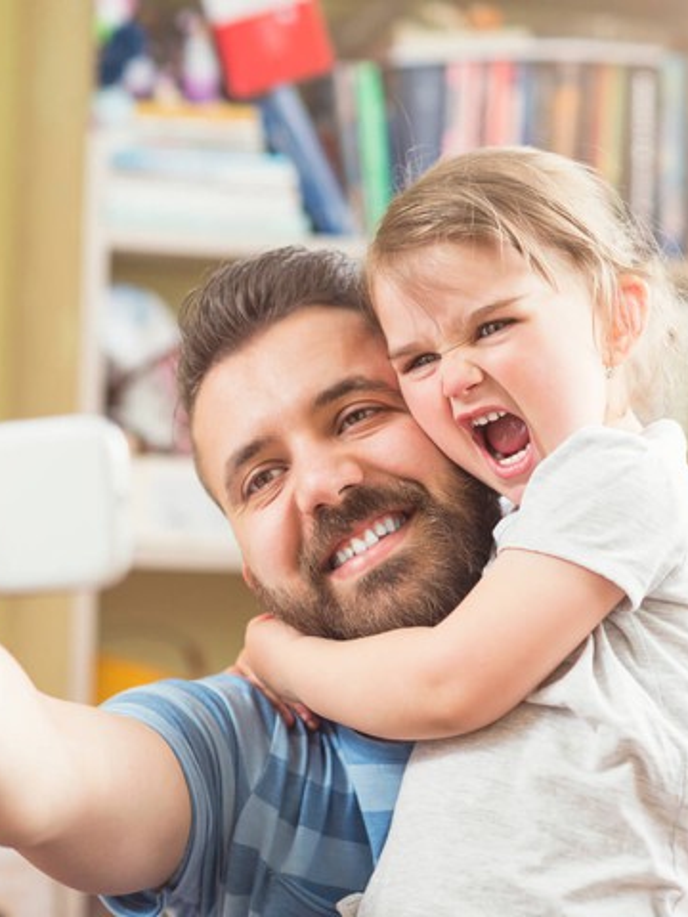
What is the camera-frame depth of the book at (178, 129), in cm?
250.8
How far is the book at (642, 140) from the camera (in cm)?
264.6
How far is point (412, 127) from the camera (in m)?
2.59
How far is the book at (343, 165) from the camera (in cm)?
261.5
